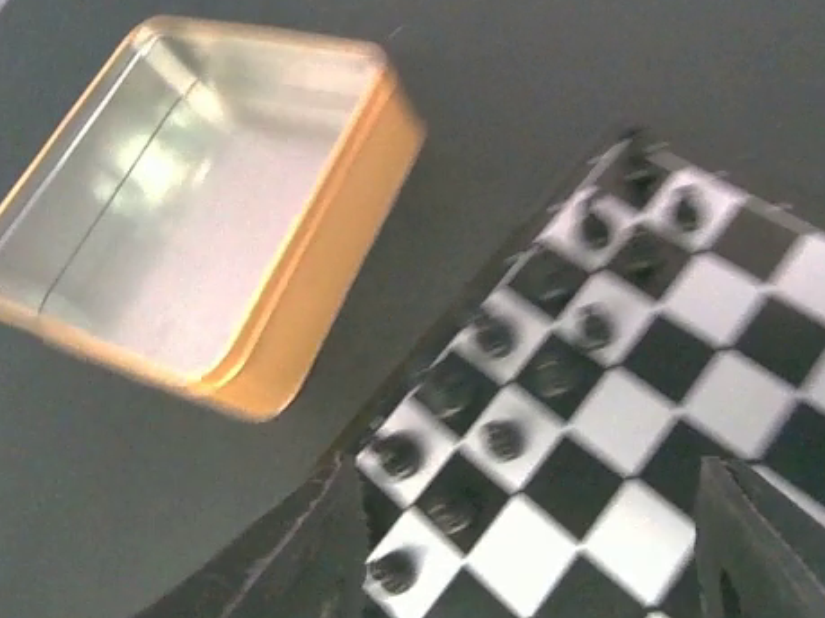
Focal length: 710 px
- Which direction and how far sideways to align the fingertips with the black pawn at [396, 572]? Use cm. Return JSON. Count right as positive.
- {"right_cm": -4.9}
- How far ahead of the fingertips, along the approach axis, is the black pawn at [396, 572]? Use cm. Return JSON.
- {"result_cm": 11.7}
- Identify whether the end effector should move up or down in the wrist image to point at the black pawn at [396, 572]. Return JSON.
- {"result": "down"}
